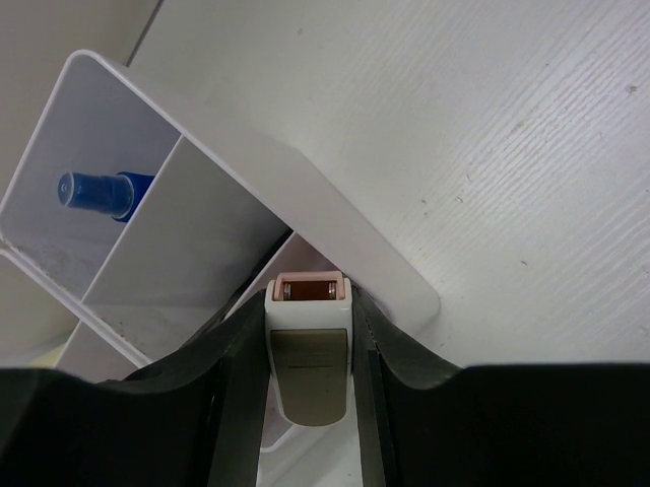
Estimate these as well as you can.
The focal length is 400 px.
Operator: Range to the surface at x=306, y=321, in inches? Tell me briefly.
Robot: The camera is separated from the surface at x=306, y=321 by 4.7 in.
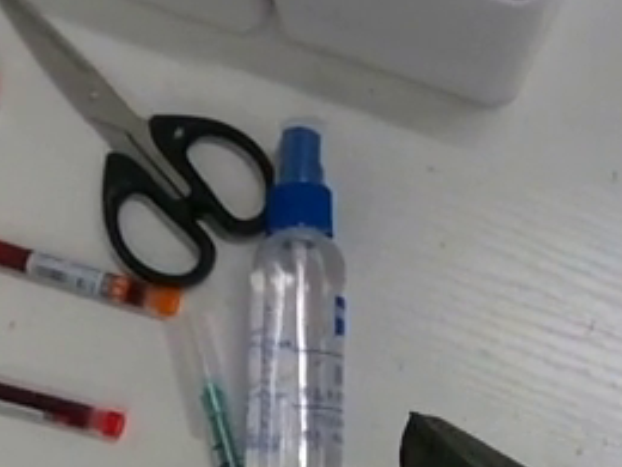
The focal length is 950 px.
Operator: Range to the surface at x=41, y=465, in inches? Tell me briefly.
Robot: The camera is separated from the surface at x=41, y=465 by 12.7 in.
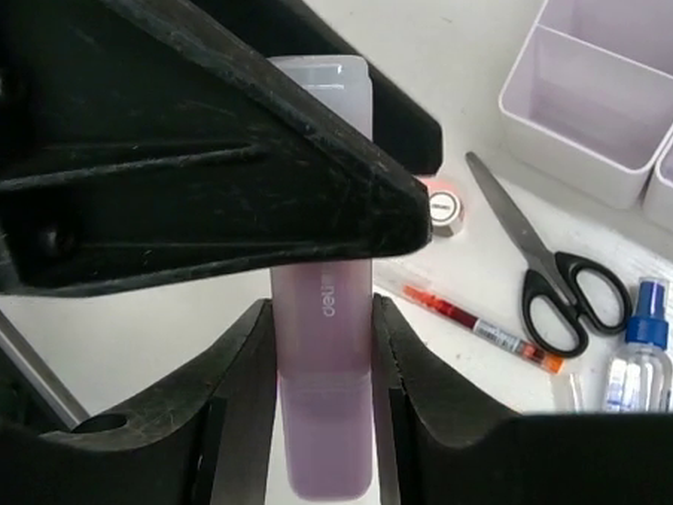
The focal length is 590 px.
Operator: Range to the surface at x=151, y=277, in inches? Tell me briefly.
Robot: The camera is separated from the surface at x=151, y=277 by 4.5 in.
